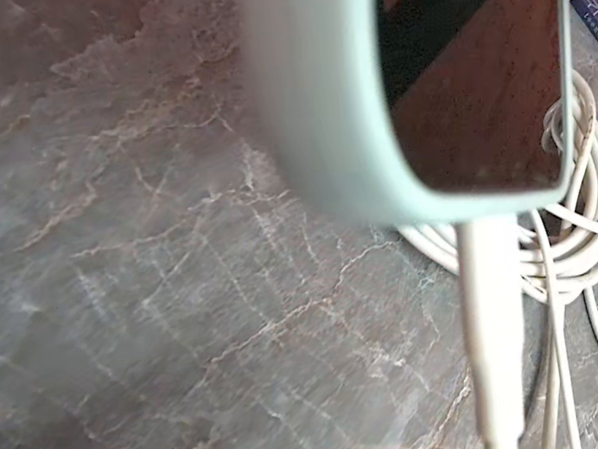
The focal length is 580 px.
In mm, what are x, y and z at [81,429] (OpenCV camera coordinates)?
(-46, 44, 162)

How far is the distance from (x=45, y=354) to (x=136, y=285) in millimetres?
23

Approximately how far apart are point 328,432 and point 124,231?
7.6 cm

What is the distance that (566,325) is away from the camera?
223mm

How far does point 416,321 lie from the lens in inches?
7.96

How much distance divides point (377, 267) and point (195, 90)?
0.078 metres

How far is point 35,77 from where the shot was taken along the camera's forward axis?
186mm

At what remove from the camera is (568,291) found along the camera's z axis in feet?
0.669

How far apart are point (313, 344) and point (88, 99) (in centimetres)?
9.0

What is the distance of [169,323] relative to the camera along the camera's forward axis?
0.176 metres

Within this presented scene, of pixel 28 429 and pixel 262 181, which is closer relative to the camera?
pixel 28 429

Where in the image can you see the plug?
[486,293]

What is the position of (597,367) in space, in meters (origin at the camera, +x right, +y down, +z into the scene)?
(0.122, 0.057, 0.222)

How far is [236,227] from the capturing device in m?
0.190

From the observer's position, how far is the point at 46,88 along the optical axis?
18.6 cm

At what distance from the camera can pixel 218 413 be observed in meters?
0.172

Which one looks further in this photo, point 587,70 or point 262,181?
point 587,70
